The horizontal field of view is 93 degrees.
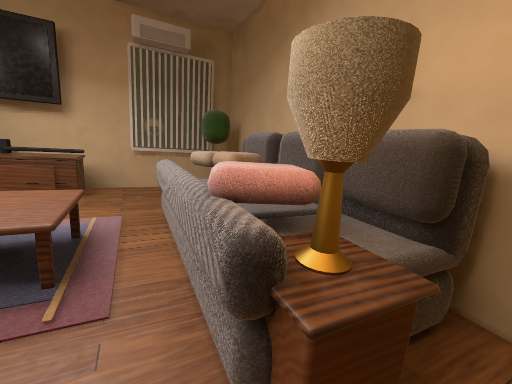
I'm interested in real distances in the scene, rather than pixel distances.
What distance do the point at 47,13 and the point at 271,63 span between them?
124.94 inches

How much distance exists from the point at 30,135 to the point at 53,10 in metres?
1.77

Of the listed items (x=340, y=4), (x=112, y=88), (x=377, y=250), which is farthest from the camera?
(x=112, y=88)

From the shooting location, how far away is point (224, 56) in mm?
4499

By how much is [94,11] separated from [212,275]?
4610 millimetres

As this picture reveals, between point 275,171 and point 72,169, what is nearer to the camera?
point 275,171

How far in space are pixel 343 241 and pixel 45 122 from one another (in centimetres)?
447.2

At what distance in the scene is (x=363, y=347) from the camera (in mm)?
695

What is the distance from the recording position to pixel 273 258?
68.2 cm

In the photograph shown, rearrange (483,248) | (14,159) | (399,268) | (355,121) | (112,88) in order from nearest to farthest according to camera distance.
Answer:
(355,121) → (399,268) → (483,248) → (14,159) → (112,88)

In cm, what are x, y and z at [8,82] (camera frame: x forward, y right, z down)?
(315.4, -321.8, -142.4)

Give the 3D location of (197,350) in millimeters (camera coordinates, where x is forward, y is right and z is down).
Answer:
(1063, -256, 695)

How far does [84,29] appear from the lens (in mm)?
3554

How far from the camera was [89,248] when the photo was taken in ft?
6.20

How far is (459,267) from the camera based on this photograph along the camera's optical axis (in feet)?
4.68

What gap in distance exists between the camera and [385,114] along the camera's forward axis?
0.64m

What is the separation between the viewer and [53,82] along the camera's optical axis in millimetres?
3366

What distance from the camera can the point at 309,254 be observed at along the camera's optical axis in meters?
0.83

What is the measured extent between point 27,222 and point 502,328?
2538mm

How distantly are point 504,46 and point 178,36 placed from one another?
3.89 meters

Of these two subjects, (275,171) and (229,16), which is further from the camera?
(229,16)

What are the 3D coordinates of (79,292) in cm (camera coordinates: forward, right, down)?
(136.7, -99.5, 56.6)

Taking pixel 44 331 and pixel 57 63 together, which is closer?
pixel 44 331
